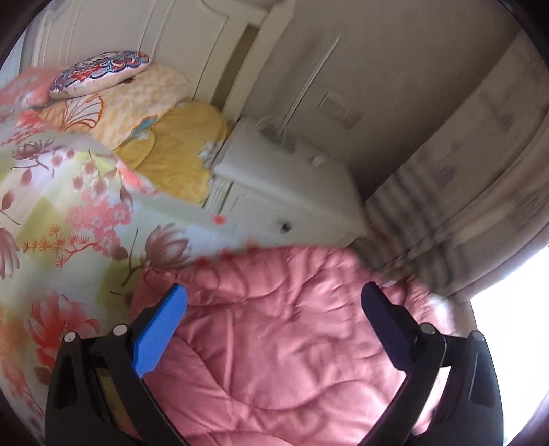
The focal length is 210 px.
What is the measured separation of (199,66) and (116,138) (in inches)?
16.85

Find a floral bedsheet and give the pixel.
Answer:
(69, 213)

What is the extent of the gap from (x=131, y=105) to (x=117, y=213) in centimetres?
43.8

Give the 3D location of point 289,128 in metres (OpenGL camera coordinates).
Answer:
(0.066, 0.396, -0.794)

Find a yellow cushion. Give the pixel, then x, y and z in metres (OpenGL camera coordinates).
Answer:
[178, 151], at (-0.249, 0.197, -0.498)

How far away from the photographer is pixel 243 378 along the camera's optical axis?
0.10 meters

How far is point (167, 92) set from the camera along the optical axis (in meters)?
0.52

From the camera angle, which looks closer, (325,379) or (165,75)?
(325,379)

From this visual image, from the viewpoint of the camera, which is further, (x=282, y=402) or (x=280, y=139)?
(x=280, y=139)

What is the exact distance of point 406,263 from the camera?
0.64 metres

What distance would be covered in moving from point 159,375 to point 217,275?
0.09 m

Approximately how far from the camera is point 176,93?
1.843ft

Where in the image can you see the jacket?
(292, 343)

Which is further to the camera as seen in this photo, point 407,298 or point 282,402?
point 407,298

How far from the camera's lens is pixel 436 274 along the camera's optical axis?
19.54 inches

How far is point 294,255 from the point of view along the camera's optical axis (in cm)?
21.2

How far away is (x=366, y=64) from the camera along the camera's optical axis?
56.5cm

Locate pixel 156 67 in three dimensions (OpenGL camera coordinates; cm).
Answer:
(-40.9, 55.4, -50.0)

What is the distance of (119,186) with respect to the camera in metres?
0.19

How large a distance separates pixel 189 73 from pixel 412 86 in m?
0.88
